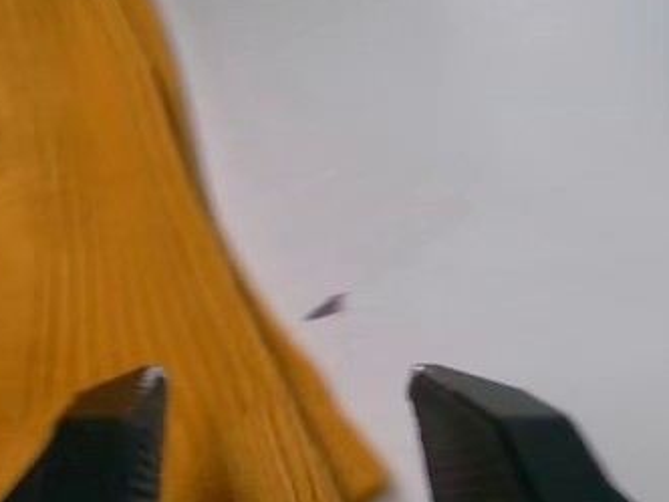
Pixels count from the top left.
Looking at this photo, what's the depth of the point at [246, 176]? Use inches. About 5.9 in
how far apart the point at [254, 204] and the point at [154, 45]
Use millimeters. About 44 mm
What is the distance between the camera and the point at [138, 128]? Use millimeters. About 151 mm
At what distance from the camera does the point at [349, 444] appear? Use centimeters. About 12.0 cm
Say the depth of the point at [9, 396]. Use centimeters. About 12.0 cm
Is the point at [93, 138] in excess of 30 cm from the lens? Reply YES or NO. NO
